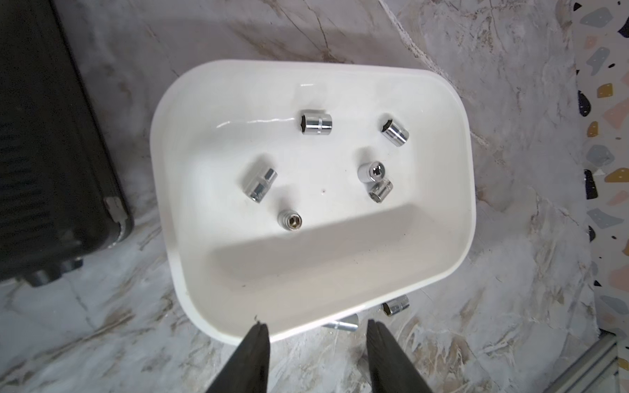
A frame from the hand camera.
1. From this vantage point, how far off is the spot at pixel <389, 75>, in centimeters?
around 18.0 cm
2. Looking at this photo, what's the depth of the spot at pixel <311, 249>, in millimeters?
around 226 mm
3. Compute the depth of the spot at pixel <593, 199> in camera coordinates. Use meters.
around 0.443 m
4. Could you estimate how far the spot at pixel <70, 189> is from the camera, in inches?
around 4.8 in
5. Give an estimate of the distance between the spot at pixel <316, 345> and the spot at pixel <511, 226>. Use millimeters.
around 319 mm
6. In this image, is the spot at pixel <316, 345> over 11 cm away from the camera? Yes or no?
yes
